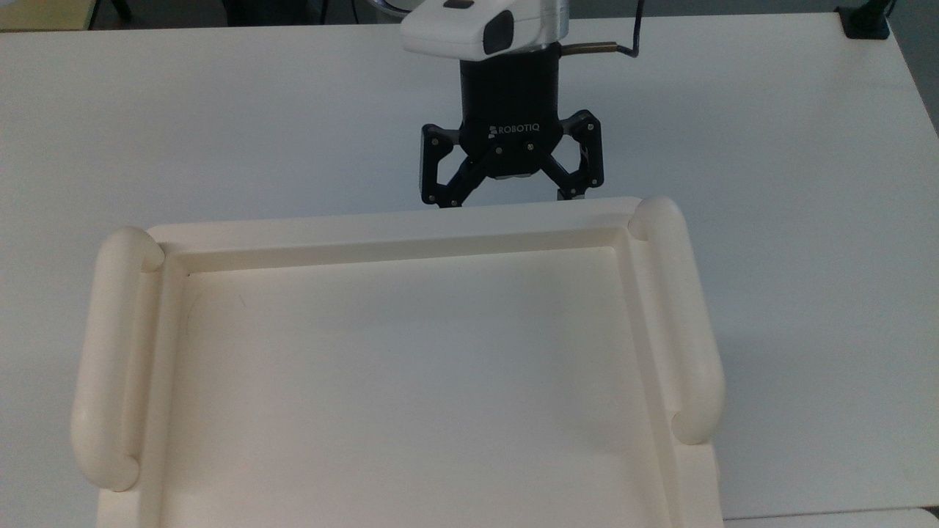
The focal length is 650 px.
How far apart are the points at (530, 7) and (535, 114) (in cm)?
7.8
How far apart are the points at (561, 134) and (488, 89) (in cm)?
7.9
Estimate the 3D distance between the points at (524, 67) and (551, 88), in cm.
3.1
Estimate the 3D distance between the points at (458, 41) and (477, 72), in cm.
6.4
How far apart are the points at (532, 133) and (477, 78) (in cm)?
6.7
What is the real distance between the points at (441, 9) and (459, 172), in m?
0.146
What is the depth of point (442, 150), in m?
0.508
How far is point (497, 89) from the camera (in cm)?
46.9
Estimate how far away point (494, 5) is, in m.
0.410
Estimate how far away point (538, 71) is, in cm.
46.5
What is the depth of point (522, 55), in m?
0.466
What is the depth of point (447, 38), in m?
0.411
